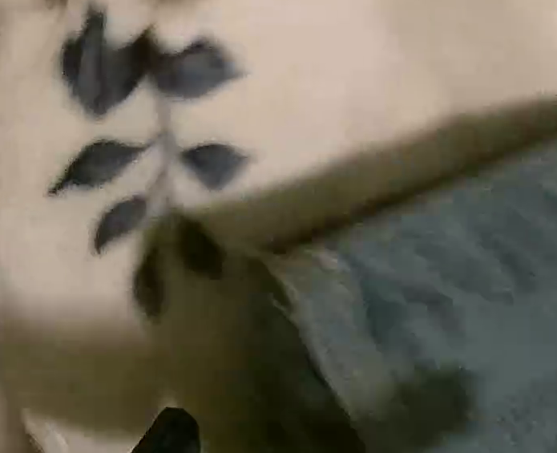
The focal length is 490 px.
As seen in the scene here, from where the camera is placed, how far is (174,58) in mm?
150

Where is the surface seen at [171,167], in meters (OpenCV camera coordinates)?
(-0.033, -0.018, 0.147)

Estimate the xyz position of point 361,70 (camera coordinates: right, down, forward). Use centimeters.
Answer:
(2.9, -5.8, 17.4)

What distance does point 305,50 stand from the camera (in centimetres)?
16.7

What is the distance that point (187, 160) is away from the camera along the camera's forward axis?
0.15 m

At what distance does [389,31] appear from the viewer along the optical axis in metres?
0.18

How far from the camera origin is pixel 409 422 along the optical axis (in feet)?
0.41

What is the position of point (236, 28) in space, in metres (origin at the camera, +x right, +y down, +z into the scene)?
(-0.017, -0.067, 0.158)

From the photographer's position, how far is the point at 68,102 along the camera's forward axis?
0.449ft

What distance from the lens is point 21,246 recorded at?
0.425 ft

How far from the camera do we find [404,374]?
12.7 cm

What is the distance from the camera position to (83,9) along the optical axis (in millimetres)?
140
